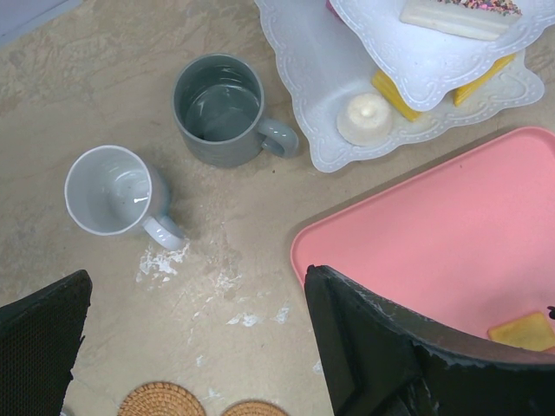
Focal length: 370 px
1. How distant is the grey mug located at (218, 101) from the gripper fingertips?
Approximately 30.7 centimetres
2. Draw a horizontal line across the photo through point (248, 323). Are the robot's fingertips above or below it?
Above
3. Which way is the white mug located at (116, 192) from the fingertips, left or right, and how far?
Left: 11.7 centimetres
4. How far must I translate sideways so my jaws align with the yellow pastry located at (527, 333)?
Right: 31.6 centimetres
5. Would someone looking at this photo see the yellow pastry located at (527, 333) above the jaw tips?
No
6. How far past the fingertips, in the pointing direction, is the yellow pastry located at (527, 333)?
Approximately 7.9 centimetres
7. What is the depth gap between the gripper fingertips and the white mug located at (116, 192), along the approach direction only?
Approximately 23.0 centimetres
